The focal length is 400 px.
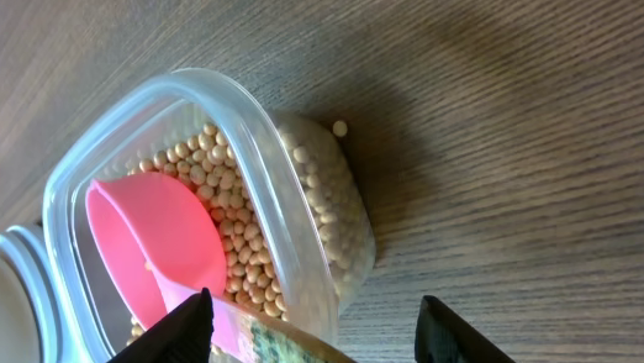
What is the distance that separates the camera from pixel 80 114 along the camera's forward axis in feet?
1.013

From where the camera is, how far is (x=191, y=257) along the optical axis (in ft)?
0.524

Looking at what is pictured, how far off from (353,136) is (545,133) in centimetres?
7.3

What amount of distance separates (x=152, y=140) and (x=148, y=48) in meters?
0.113

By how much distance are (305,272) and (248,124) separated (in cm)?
4.3

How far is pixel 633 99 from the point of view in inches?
4.62

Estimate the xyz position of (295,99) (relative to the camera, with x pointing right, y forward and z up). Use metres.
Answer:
(-0.012, 0.187, 0.039)

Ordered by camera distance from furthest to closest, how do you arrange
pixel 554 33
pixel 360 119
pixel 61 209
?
pixel 61 209 > pixel 360 119 > pixel 554 33

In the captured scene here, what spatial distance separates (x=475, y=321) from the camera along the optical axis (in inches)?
6.16

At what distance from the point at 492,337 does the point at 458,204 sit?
0.052 m

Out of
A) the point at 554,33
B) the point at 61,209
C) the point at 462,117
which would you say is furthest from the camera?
the point at 61,209

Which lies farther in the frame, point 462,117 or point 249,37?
point 249,37

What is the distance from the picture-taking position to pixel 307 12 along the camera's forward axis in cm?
17.5

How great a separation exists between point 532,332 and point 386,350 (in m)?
0.063

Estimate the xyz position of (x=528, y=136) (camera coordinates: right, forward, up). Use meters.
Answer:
(0.070, 0.135, 0.015)

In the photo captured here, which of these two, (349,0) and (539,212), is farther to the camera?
(349,0)

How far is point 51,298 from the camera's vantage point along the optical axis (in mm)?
337

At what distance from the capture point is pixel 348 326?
0.629ft

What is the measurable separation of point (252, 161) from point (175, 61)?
0.510 ft

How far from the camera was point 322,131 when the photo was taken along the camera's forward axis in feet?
0.542

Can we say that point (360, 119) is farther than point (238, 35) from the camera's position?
No

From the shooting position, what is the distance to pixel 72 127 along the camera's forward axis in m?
0.321

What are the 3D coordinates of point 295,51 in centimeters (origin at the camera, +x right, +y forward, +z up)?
(-1.2, 18.2, 6.0)
